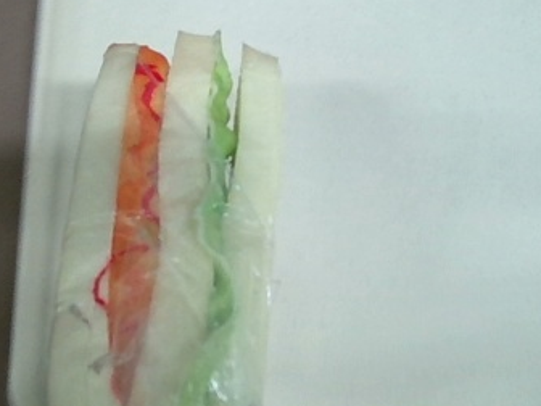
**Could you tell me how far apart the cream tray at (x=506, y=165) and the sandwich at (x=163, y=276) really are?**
About 23.1 cm.

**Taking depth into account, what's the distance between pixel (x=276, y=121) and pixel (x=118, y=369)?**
About 5.6 cm.

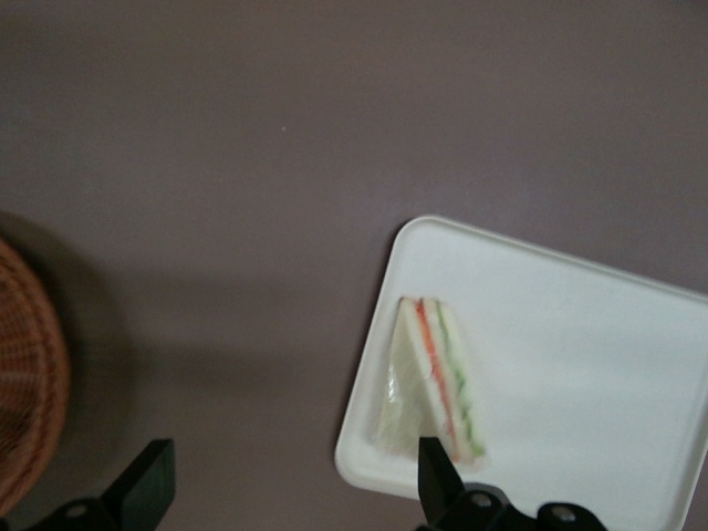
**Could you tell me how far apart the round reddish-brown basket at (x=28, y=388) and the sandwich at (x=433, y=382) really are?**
About 35.6 cm.

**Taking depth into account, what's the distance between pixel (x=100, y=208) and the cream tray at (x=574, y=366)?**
About 47.4 cm.

